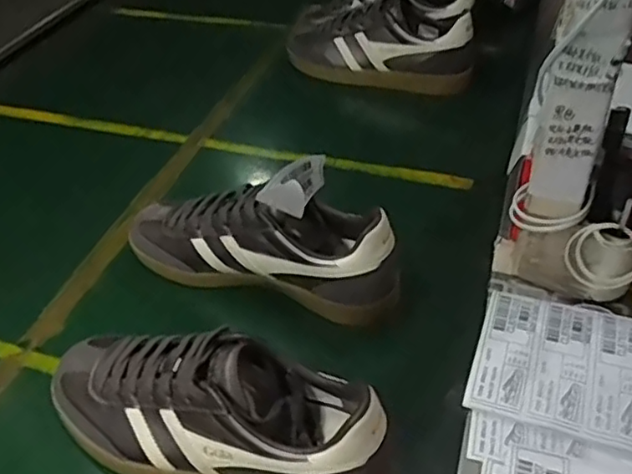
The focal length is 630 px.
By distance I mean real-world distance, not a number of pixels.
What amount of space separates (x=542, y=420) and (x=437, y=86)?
529mm

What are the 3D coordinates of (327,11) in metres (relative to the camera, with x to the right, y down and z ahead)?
(0.018, -0.355, 0.989)

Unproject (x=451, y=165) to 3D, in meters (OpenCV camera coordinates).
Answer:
(0.198, -0.105, 0.917)

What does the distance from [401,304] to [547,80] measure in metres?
0.24

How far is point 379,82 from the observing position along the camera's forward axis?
0.87 metres

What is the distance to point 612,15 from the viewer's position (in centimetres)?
38.4

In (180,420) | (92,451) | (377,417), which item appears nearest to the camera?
(377,417)

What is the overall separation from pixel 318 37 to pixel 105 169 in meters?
0.35

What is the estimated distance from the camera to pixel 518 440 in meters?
0.43

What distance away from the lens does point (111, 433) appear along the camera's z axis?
17.78 inches

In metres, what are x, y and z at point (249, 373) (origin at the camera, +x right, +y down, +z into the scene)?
(-0.045, 0.093, 0.430)

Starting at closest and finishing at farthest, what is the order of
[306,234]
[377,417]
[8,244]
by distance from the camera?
[377,417]
[306,234]
[8,244]

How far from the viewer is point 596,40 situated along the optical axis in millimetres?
398

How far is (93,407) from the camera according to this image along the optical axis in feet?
1.51

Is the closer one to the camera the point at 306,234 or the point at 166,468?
the point at 166,468

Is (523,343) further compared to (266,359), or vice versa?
(523,343)

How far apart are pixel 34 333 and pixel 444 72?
0.59 m

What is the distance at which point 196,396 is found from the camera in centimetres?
40.4

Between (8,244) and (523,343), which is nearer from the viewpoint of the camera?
(523,343)

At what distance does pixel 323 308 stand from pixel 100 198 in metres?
0.38

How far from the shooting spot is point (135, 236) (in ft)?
2.02

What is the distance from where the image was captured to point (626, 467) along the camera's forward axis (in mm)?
414

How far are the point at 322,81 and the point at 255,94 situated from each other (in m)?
0.10
